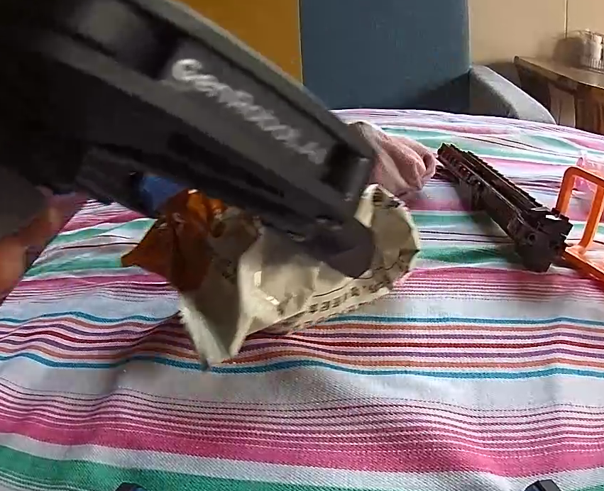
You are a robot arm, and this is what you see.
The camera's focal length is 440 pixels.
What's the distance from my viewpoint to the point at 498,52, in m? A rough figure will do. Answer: 1.12 m.
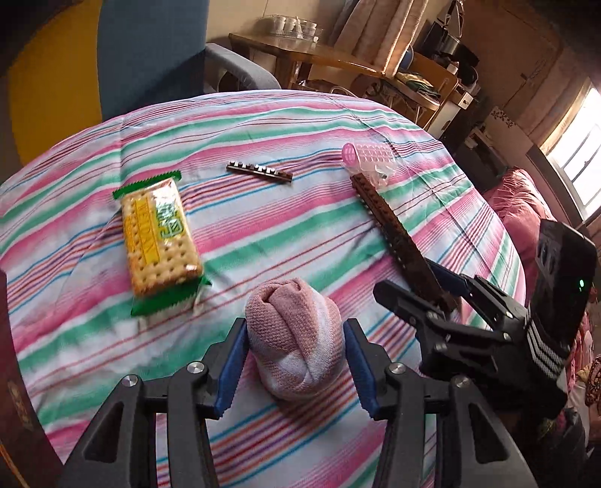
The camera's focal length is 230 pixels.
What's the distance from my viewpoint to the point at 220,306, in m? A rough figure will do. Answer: 0.14 m.
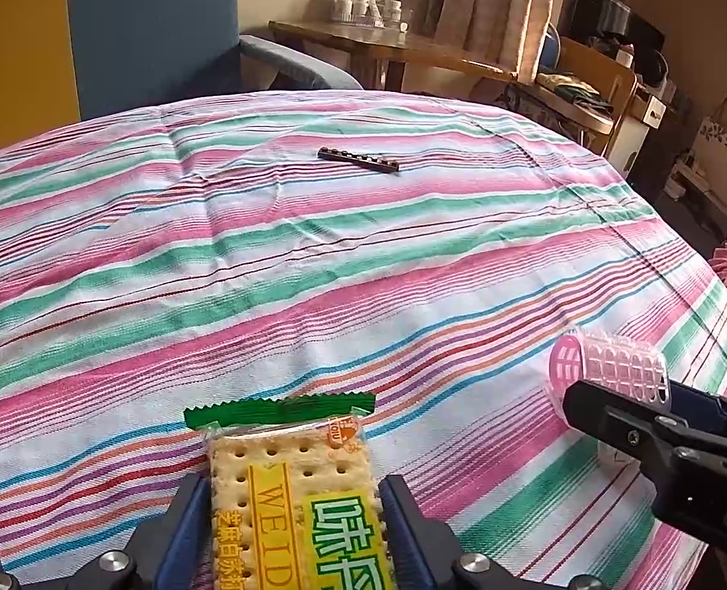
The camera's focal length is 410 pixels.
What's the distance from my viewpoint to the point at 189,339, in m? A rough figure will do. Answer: 0.15 m.
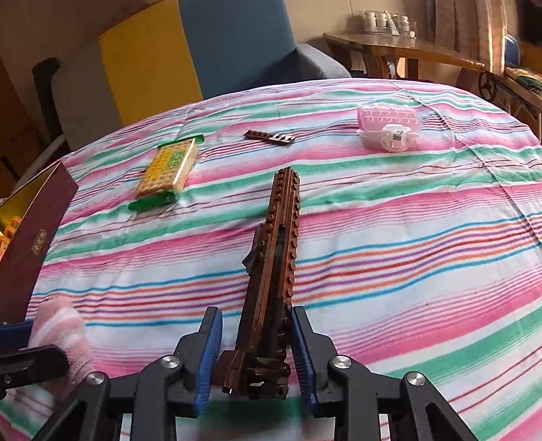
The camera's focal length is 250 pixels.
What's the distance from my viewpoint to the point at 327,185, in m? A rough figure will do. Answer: 0.20 m.
